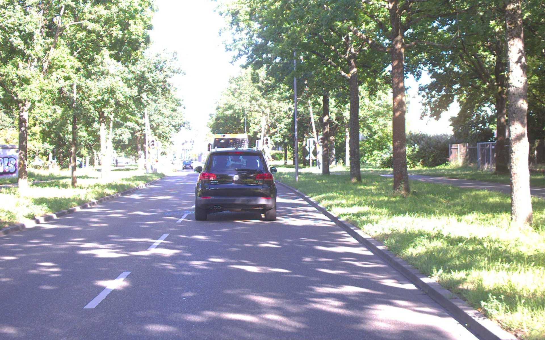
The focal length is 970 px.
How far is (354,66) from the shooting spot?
4088cm

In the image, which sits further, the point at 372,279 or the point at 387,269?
the point at 387,269

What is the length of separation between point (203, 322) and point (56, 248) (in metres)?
8.04

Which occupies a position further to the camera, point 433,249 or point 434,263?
point 433,249

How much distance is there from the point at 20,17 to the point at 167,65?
35615mm

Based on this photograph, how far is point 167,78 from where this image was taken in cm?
5542

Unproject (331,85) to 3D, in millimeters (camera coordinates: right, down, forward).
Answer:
(2774, -3708, 44607)

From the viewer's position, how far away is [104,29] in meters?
33.5

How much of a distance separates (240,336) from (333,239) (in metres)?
9.26

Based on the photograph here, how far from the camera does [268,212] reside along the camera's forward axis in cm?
2128

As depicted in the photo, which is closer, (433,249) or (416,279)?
(416,279)

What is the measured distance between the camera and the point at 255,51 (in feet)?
127

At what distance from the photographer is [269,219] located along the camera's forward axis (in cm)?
2241

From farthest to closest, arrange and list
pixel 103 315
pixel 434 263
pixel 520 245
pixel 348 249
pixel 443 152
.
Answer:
pixel 443 152, pixel 348 249, pixel 520 245, pixel 434 263, pixel 103 315

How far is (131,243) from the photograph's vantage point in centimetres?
1652

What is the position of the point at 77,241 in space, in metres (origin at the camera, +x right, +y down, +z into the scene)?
(-3.47, 1.34, 17.43)

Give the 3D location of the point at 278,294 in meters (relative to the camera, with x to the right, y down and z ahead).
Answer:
(0.08, 1.38, 10.57)

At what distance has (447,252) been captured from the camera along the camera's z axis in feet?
42.7

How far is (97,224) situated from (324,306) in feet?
41.2

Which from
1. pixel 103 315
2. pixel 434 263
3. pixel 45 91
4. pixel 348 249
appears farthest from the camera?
pixel 45 91

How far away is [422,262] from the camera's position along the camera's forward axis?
12.3 metres

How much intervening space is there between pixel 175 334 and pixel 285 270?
465cm

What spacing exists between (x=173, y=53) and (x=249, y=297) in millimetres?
45981
